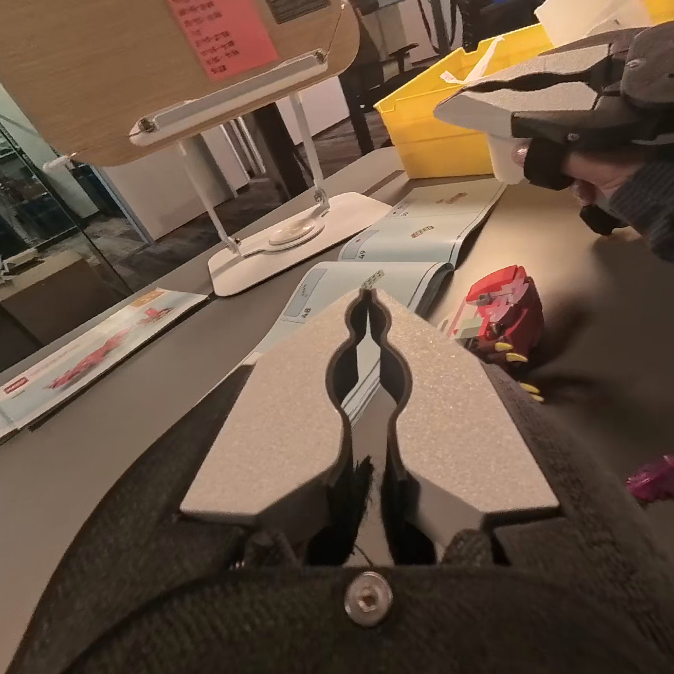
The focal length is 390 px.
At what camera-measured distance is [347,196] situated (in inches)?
21.92

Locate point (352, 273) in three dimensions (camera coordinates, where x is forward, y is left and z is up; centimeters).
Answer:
(33.0, -1.5, 5.4)

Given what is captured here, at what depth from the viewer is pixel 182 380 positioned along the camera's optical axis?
332 millimetres

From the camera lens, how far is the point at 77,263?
246.2 centimetres

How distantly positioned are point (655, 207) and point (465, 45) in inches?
148.21

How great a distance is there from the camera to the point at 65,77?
35.4cm

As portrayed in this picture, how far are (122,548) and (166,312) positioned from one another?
419 mm

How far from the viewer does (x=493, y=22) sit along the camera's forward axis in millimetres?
2782

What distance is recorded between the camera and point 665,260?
225mm

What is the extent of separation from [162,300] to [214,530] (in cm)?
46.4

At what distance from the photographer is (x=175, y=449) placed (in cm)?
7.8

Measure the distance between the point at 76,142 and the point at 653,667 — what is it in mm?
460

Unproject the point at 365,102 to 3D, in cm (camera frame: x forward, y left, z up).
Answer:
(268.9, -21.4, 162.9)

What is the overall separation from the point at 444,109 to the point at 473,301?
130mm

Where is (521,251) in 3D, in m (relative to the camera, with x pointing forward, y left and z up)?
(0.296, -0.148, 0.068)

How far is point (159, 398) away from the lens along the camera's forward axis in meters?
0.323

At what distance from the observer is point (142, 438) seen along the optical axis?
289 millimetres

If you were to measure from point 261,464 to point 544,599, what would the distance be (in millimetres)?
49
